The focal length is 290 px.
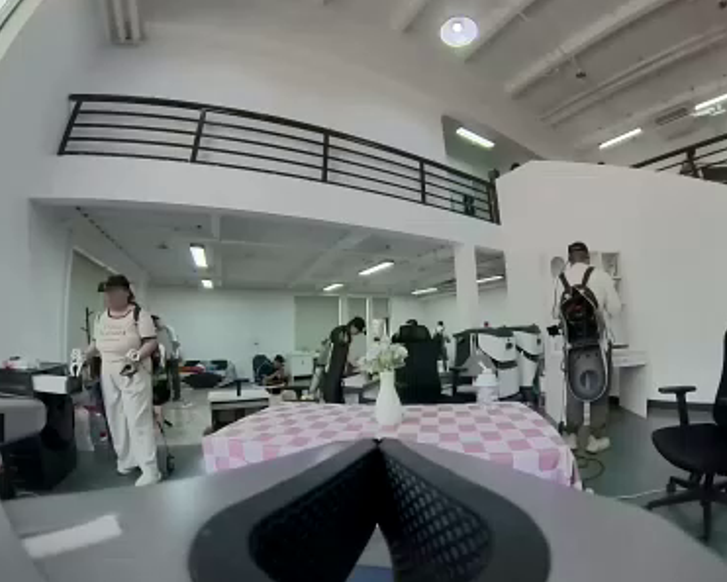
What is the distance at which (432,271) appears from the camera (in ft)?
19.525

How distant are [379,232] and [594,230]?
2.771 metres

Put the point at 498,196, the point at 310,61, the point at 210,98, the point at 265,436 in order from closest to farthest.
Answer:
the point at 265,436 < the point at 210,98 < the point at 310,61 < the point at 498,196

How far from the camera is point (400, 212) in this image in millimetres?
3720

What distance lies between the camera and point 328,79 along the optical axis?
12.374 ft

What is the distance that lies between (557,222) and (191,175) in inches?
175.68

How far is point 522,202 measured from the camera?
406.8 centimetres

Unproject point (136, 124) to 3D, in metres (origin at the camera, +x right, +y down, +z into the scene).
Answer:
(-2.531, -1.842, 2.606)

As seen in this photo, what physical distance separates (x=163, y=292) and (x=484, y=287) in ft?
23.616

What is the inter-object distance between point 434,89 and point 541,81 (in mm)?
2306

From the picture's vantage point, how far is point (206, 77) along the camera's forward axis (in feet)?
9.978

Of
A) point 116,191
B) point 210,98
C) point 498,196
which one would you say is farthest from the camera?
point 498,196

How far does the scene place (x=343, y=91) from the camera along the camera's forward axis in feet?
12.647

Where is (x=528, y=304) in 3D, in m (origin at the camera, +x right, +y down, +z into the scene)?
(2.319, 0.185, 3.800)

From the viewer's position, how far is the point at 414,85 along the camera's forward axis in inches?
168.31

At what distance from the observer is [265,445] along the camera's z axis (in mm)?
862

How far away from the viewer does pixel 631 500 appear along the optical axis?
1.099m

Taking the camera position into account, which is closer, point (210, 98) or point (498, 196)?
point (210, 98)

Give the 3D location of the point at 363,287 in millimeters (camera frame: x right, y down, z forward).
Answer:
(-4, -95, 6908)

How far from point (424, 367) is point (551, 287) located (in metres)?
1.816

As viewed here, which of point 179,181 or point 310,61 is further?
point 310,61

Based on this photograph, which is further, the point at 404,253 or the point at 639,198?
the point at 404,253

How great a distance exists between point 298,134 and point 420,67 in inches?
108.31
